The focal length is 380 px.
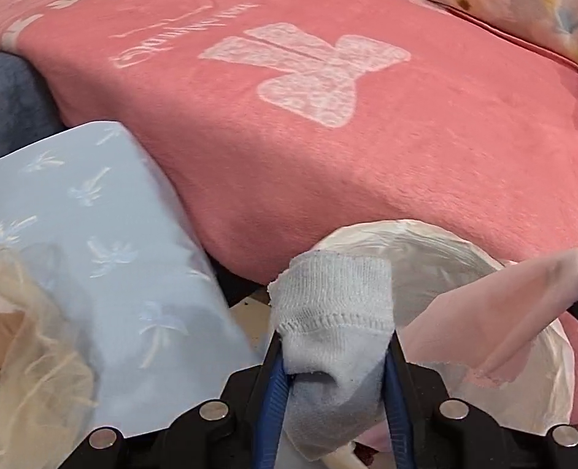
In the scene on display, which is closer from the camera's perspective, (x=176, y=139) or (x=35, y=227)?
(x=35, y=227)

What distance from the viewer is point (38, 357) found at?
19.3cm

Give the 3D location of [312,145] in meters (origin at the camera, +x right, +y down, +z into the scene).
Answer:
(0.021, -0.085, 0.356)

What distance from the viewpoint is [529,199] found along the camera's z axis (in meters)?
0.34

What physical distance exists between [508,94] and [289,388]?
1.889 feet

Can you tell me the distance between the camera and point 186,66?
410mm

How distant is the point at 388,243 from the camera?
329mm

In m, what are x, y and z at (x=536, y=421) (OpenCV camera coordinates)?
(0.204, 0.160, 0.239)

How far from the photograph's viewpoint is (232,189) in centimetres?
42.6

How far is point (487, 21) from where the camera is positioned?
70.4 centimetres

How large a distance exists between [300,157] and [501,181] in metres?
0.22

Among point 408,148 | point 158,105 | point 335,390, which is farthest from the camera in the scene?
point 158,105

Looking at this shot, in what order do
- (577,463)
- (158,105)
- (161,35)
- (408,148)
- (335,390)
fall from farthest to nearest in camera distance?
(161,35), (158,105), (408,148), (335,390), (577,463)

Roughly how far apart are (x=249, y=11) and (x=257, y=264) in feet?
1.38

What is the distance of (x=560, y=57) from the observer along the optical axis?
0.64m

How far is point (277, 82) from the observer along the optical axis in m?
0.40

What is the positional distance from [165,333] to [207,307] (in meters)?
0.04

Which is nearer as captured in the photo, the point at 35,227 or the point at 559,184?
the point at 35,227

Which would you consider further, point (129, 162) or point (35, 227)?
point (129, 162)

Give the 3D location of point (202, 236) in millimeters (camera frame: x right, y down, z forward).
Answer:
(-117, 2, 504)

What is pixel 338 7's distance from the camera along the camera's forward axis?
61.2cm

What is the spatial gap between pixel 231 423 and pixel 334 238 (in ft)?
0.78

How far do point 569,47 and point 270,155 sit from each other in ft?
2.58
